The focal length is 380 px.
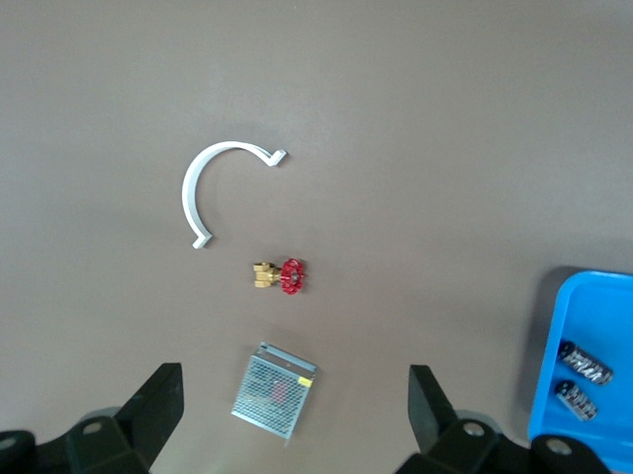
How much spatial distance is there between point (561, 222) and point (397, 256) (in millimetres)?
218

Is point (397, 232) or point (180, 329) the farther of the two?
point (180, 329)

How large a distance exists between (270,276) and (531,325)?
1.227 feet

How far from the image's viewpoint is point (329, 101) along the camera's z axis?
535 millimetres

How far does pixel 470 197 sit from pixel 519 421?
0.334m

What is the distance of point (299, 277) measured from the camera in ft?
1.840

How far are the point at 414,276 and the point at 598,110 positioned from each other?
311mm

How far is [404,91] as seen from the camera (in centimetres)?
51.4

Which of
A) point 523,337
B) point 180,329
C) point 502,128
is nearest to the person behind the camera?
point 502,128

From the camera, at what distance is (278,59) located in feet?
1.770

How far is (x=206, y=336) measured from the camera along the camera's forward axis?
629 mm

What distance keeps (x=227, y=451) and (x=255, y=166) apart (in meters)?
0.486

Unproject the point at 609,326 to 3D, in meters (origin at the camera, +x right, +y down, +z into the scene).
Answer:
(0.388, 0.114, 0.508)

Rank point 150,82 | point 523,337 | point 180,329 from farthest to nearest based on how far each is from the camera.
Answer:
point 180,329
point 150,82
point 523,337

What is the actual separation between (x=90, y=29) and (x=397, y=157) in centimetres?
51.1

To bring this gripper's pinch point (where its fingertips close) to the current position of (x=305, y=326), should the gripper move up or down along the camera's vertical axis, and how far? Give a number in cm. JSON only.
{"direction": "down", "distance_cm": 6.9}

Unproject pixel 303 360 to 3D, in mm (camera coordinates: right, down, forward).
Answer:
(-26, 188, 600)

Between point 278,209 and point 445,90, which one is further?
point 278,209

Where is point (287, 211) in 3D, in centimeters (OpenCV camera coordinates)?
(-4.8, -4.4, 57.1)

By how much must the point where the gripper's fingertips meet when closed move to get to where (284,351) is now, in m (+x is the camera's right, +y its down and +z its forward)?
(-0.046, 0.112, 0.442)

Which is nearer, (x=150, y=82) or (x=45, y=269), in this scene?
(x=150, y=82)

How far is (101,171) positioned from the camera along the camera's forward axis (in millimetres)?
620

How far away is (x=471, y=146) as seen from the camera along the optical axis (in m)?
0.508

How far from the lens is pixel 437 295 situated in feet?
1.795

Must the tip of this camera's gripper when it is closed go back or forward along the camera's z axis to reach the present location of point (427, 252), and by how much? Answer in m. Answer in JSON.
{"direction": "forward", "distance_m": 0.376}

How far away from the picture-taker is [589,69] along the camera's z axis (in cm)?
46.9

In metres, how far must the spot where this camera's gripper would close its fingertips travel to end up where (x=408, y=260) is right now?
0.408
